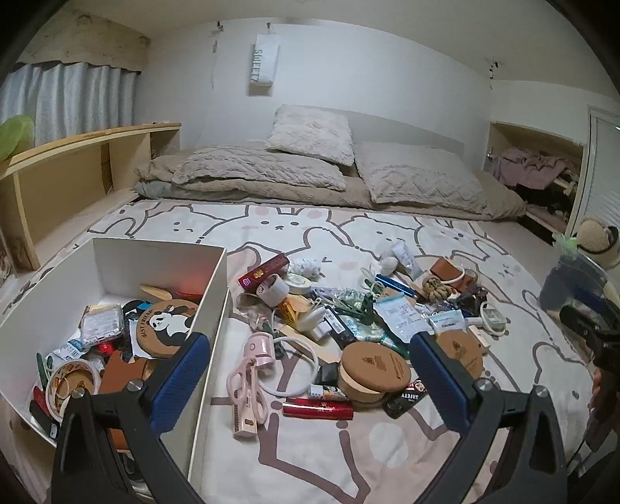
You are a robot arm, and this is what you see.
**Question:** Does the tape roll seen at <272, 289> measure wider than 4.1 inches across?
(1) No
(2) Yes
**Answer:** 1

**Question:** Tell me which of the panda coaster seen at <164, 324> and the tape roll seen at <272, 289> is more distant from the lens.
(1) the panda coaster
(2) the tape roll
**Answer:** 2

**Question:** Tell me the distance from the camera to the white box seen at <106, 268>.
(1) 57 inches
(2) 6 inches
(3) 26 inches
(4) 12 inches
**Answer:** 4

